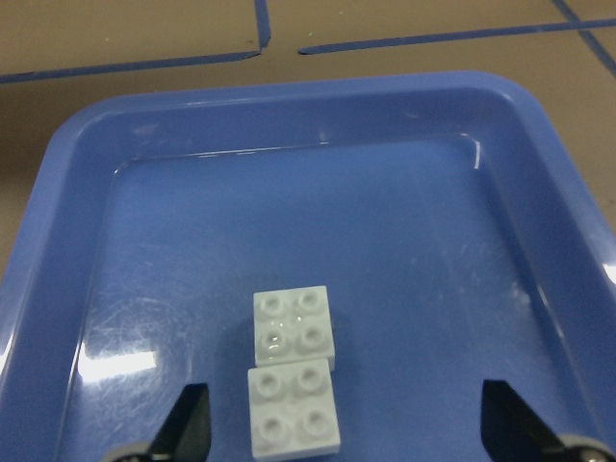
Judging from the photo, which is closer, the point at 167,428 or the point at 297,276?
the point at 167,428

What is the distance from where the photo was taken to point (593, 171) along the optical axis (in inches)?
10.15

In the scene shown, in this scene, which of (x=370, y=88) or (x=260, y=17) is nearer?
(x=370, y=88)

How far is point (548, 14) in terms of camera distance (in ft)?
1.151

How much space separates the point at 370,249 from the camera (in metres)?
0.229

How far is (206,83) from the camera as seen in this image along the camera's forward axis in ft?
1.023

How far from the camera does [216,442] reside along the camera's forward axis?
0.180m

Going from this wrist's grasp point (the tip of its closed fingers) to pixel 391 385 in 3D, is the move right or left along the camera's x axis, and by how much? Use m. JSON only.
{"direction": "right", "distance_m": 0.023}

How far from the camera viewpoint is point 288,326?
0.185m

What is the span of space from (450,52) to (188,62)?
191 millimetres

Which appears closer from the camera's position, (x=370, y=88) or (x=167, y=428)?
(x=167, y=428)

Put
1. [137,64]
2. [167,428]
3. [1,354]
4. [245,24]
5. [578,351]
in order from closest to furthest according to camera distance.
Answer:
[167,428] < [1,354] < [578,351] < [137,64] < [245,24]

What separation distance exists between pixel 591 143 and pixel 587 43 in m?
0.109

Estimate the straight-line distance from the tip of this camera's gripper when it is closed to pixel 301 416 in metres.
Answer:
0.019

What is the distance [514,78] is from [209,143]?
0.693ft

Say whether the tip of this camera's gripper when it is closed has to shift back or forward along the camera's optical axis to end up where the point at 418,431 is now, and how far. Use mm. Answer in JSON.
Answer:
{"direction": "forward", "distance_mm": 20}

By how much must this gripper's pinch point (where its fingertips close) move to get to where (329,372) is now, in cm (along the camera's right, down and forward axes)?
(-0.4, -0.2, 1.6)

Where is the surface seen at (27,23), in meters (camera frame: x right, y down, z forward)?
(-0.229, -0.169, 0.361)

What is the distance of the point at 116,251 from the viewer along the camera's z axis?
232mm

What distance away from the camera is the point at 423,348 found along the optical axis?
0.199 m

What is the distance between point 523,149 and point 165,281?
0.195 m

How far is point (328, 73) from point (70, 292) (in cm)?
21.5

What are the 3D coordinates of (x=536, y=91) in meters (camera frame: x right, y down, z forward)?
(0.151, -0.093, 0.299)

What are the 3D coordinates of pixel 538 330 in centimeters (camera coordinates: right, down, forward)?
(10.3, 4.5, 20.3)

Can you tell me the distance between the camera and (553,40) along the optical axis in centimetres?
33.2

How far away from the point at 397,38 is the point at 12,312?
0.302 metres

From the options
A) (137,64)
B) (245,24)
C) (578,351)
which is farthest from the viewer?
(245,24)
